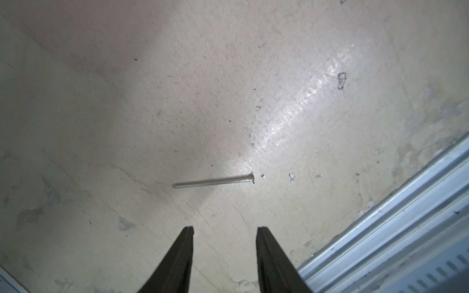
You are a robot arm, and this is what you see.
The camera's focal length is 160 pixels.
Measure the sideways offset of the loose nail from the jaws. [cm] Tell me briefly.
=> 1.3 centimeters to the left, approximately.
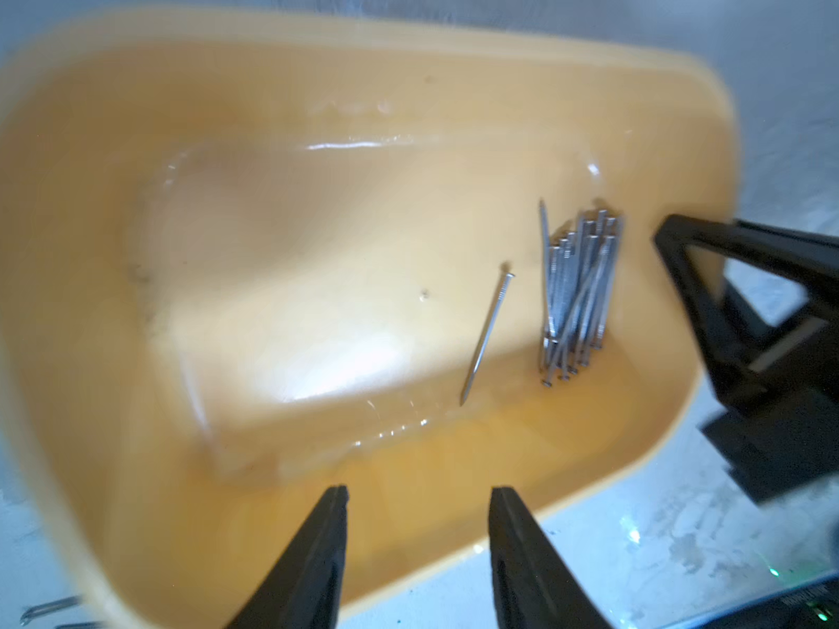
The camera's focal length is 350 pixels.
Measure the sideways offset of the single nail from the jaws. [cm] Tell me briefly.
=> 3.5 centimeters to the right, approximately.
